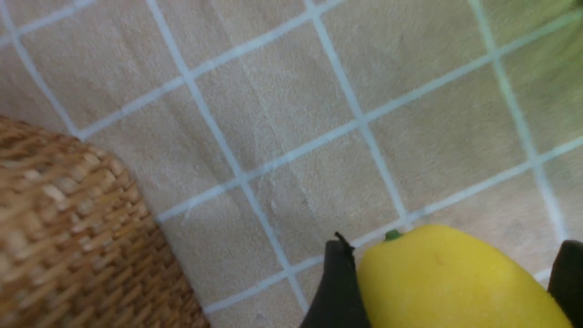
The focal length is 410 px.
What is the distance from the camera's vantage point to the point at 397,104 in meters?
0.163

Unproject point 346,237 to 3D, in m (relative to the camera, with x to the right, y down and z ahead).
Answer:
(0.021, 0.028, 0.168)

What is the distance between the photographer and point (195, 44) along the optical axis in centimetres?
16.4

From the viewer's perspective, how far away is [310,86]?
16.3 centimetres

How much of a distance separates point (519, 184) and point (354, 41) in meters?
0.086

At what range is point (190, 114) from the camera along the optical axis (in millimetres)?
166

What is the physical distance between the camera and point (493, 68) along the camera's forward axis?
159mm

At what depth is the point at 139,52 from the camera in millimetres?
165

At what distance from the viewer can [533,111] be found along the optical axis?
16.0 cm

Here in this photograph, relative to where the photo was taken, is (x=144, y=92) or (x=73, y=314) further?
(x=144, y=92)

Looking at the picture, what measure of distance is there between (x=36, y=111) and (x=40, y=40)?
0.029 meters

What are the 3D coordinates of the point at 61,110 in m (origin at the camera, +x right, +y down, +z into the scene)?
(-0.095, -0.024, 0.168)

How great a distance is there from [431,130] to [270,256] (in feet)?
0.271

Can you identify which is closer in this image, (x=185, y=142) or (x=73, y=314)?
(x=73, y=314)

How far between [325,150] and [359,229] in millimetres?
35

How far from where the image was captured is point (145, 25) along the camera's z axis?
164mm

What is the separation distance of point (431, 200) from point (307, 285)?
61 millimetres

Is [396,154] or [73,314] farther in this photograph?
[396,154]

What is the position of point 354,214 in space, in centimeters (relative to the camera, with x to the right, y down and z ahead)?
(2.4, 1.8, 16.7)

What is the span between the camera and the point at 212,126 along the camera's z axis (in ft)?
0.546
